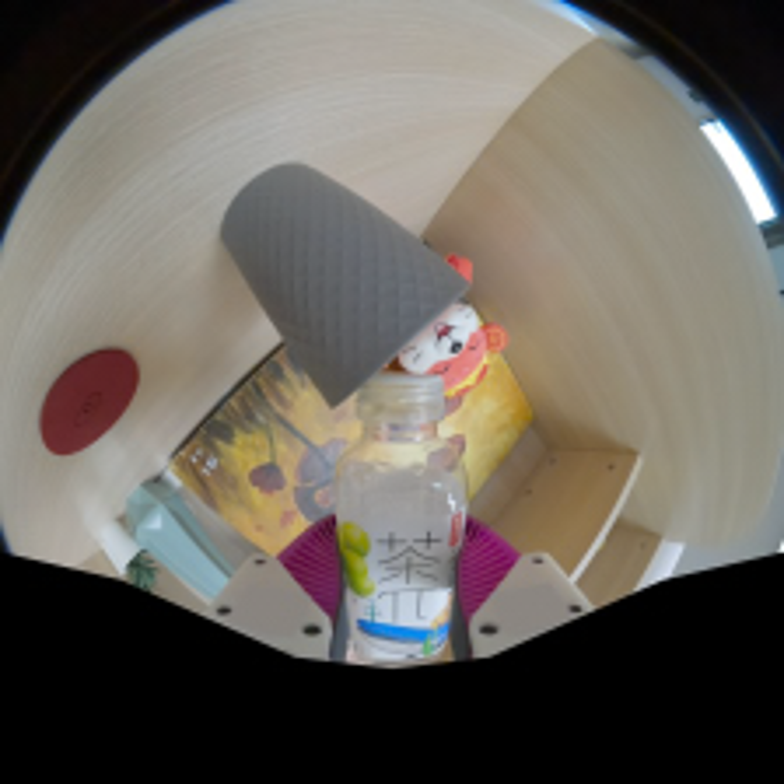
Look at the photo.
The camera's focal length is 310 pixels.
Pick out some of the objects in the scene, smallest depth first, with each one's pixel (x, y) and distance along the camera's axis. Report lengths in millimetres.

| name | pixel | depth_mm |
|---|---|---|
| gray textured cup | [344, 285] | 102 |
| red and white toy | [456, 348] | 344 |
| yellow floral painting | [264, 460] | 364 |
| wooden shelf | [565, 509] | 437 |

